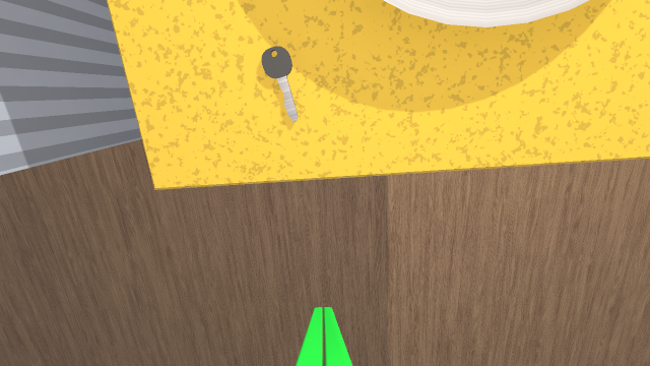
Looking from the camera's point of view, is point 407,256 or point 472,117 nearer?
point 472,117

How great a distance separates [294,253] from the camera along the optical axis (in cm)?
103.0

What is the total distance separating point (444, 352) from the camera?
1154mm

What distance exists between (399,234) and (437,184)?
0.686 ft

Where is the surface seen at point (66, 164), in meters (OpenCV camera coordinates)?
(-0.830, -0.060, 0.942)

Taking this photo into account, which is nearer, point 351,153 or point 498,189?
point 351,153

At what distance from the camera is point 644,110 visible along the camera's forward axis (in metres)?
0.20

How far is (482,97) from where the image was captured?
19.4 centimetres

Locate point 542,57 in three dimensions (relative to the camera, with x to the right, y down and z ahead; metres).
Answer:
(0.139, -0.080, 0.187)

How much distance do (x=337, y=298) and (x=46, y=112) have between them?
3.140 feet

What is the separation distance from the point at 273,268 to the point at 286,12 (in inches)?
38.38

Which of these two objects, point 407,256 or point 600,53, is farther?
point 407,256

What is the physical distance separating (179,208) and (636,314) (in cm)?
170.0

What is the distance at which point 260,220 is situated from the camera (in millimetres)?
994

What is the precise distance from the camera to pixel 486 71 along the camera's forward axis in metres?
0.19

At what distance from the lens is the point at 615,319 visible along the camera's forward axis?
3.609ft

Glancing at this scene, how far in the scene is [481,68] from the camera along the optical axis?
18.9 cm

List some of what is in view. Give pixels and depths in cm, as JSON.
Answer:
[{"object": "key", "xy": [280, 72], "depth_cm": 18.8}]
